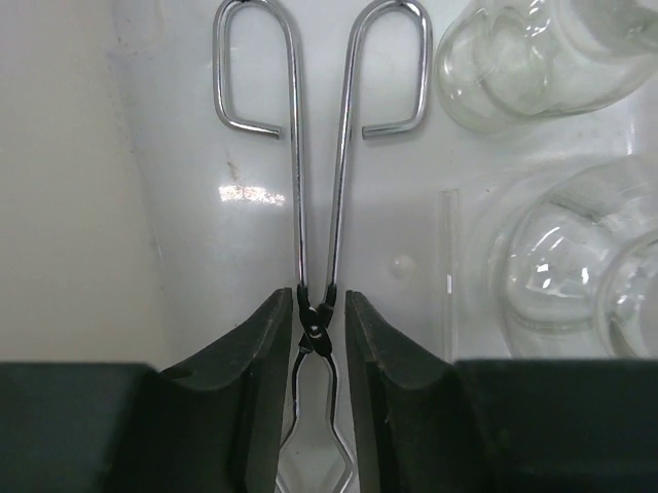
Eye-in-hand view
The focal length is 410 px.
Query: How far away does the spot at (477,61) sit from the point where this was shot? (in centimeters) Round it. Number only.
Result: 14
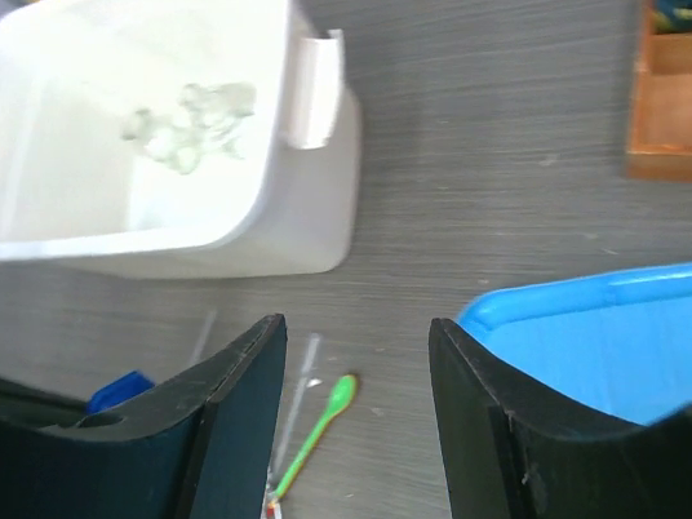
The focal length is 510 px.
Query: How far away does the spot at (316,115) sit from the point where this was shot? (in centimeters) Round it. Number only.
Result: 33
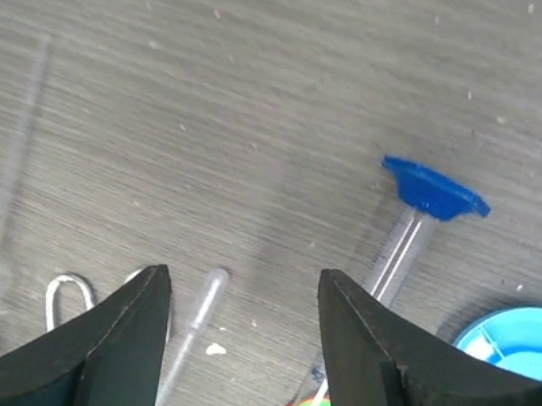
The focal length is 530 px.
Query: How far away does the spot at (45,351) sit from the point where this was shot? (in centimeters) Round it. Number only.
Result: 8
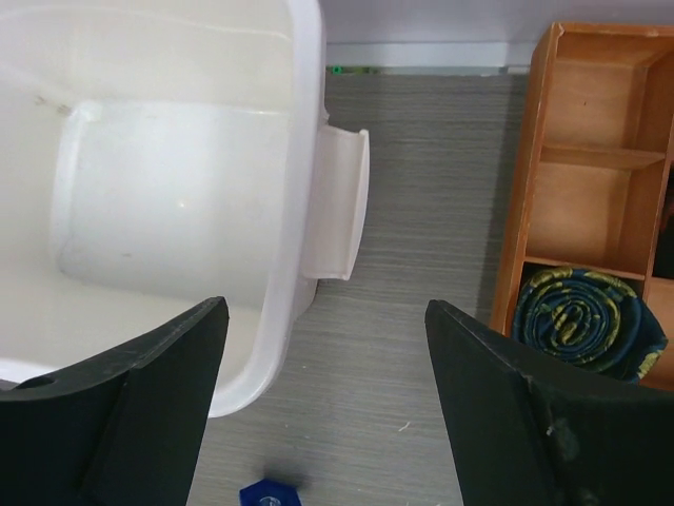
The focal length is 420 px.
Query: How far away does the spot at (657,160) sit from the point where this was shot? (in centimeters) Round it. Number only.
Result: 29
